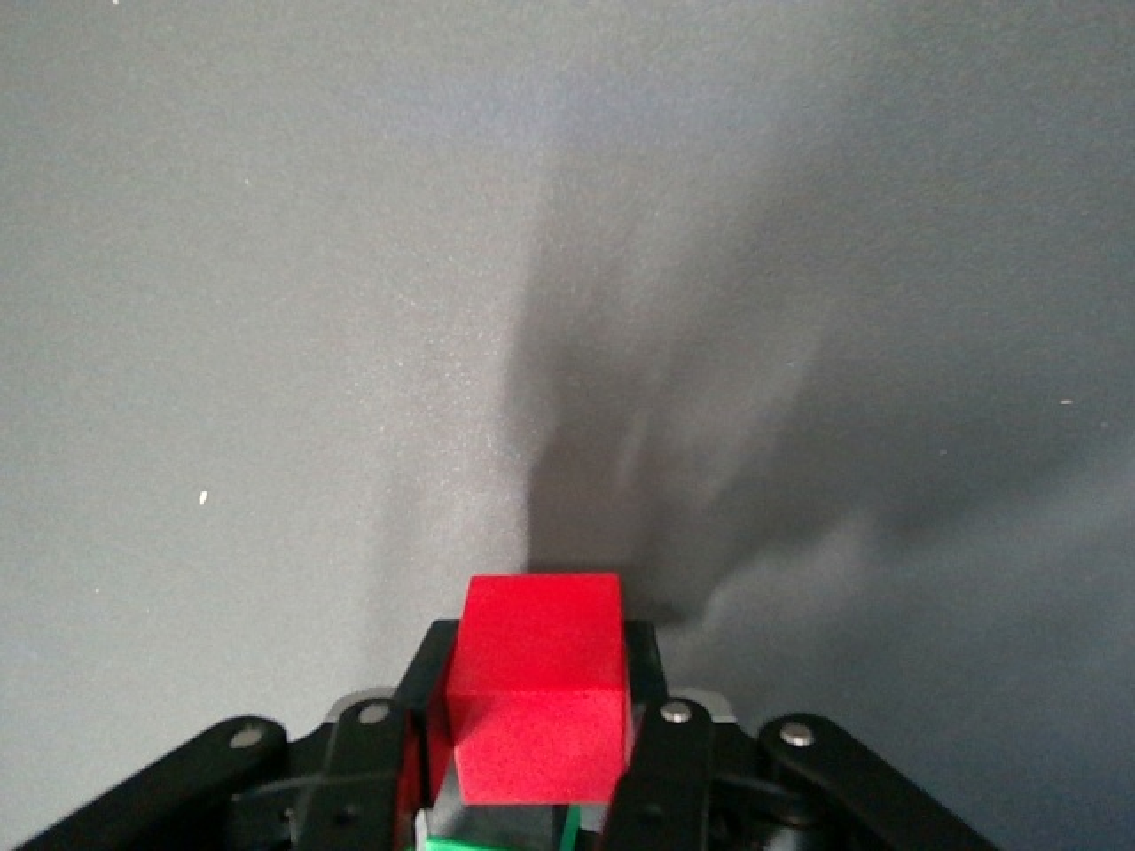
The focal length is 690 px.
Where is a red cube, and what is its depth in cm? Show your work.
Pixel: (538, 687)
Edge pixels: (534, 574), (539, 803)
Apparent size = √((539 - 534)² + (803 - 574)²) = 229 px
Physical size ≈ 4.6 cm
Distance = focal length · physical size / apparent size = 690 · 4.6 / 229 = 13.9 cm
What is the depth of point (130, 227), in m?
0.16
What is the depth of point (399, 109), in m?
0.14
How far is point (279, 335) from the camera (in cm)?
16.8
